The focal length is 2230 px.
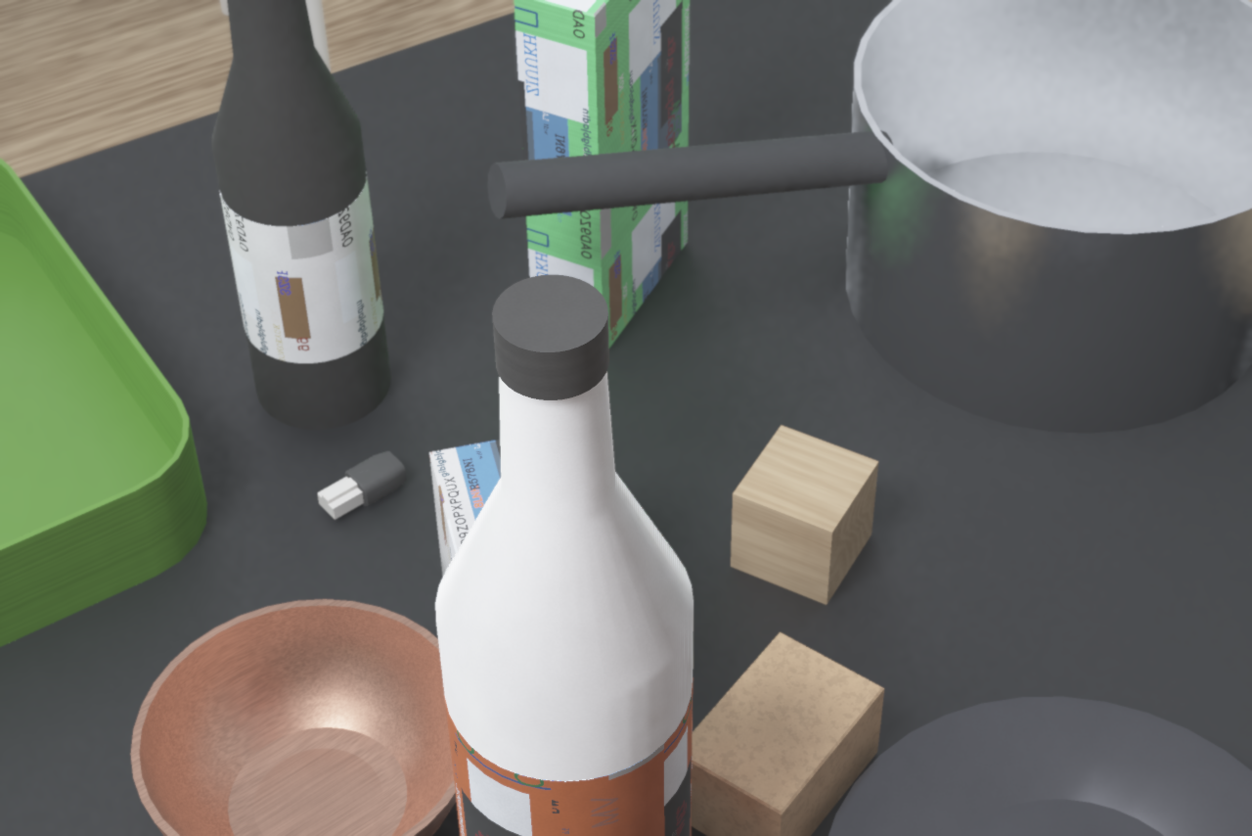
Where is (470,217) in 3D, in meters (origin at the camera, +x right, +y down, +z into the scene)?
(-0.075, -0.096, 1.073)

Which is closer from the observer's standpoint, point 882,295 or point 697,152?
point 697,152

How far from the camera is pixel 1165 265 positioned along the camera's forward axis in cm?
89.6

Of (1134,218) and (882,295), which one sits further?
(1134,218)

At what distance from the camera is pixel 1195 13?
1.015m

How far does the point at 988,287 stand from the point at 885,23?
0.146m

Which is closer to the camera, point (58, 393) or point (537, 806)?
point (537, 806)

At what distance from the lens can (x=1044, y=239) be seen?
0.889 m

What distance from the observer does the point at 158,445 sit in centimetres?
96.2

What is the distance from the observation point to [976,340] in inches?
37.11

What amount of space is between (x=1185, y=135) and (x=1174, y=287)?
17.4 centimetres

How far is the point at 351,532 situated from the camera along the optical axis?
929 mm

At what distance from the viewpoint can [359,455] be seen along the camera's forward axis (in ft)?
3.150

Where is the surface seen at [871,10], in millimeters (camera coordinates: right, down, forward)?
(131, -218, 1191)

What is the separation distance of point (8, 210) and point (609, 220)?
0.299 metres

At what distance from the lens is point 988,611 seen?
89.4 centimetres

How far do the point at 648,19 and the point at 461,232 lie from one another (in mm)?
183
